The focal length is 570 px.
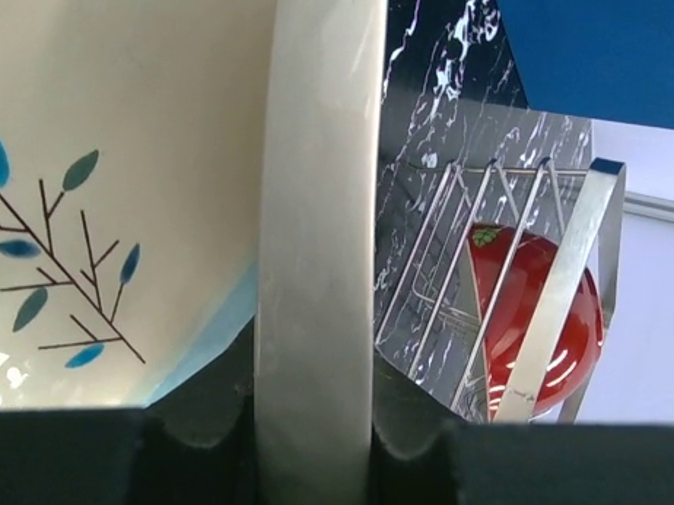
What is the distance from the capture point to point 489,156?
0.468 meters

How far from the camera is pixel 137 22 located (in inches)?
5.66

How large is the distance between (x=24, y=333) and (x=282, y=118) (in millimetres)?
114

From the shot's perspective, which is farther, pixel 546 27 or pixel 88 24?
pixel 546 27

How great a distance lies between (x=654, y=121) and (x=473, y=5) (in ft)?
0.692

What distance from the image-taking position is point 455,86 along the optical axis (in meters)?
0.369

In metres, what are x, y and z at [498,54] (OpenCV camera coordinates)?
(0.118, -0.145, 0.417)

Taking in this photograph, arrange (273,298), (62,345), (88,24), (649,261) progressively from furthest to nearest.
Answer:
(649,261) → (62,345) → (88,24) → (273,298)

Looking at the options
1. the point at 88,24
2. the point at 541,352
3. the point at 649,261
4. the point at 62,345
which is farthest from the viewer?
the point at 649,261

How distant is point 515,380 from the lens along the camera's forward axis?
25.2cm

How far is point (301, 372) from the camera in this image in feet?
0.235

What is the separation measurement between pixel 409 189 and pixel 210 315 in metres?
0.184

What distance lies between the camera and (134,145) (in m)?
0.157

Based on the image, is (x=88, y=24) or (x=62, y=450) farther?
(x=88, y=24)

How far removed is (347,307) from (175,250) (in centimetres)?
12.2

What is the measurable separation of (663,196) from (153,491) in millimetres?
1040

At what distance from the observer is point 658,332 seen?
34.71 inches

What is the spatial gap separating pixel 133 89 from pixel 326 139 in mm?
99

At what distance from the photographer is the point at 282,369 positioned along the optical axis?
0.072m

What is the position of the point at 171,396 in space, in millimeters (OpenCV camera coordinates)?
(-25, 22, 86)

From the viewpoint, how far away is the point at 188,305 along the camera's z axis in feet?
0.638

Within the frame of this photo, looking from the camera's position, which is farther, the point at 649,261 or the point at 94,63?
the point at 649,261

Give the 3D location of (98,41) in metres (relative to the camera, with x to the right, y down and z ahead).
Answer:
(-0.059, -0.052, 0.138)
